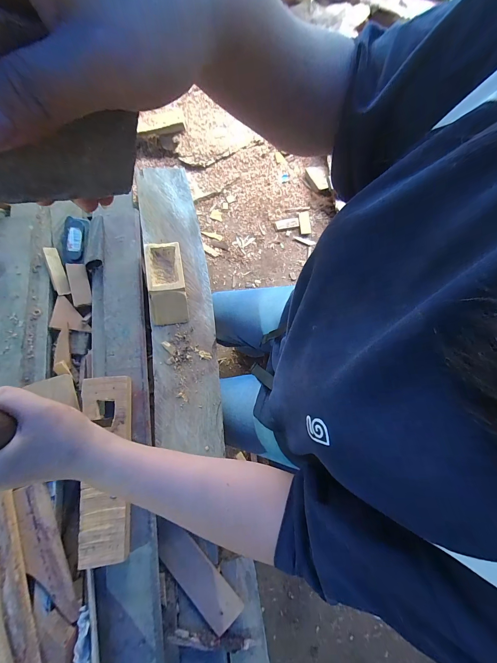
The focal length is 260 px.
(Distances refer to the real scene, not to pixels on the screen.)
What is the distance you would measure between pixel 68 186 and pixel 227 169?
1.524 meters

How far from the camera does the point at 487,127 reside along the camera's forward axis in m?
0.156

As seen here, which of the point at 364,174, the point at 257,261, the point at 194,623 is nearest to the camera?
the point at 364,174

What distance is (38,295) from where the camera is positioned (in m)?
0.495

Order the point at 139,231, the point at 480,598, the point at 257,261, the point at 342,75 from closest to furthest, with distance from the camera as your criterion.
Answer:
the point at 480,598, the point at 342,75, the point at 139,231, the point at 257,261

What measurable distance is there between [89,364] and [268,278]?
98.5 centimetres

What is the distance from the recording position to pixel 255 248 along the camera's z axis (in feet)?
4.503

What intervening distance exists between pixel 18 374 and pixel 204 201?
1.253m

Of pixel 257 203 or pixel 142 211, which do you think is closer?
pixel 142 211

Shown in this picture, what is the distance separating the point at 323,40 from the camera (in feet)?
0.693

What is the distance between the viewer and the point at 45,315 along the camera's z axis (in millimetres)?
488

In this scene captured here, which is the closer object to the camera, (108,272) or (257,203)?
(108,272)

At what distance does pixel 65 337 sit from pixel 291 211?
4.333ft

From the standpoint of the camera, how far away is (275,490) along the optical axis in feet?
0.893

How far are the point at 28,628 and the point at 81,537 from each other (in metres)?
0.109

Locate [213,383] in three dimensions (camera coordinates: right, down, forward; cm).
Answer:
(-6.3, 9.5, 48.0)

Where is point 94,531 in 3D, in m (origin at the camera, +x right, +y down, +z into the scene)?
(-0.215, 0.279, 0.368)

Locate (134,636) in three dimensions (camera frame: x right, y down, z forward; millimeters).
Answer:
(-155, 413, 358)

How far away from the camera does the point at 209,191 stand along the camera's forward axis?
142.9cm

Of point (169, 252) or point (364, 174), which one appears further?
point (169, 252)

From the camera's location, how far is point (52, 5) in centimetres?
9.0

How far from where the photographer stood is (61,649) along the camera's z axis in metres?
0.335

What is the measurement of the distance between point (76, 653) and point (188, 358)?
1.339 ft
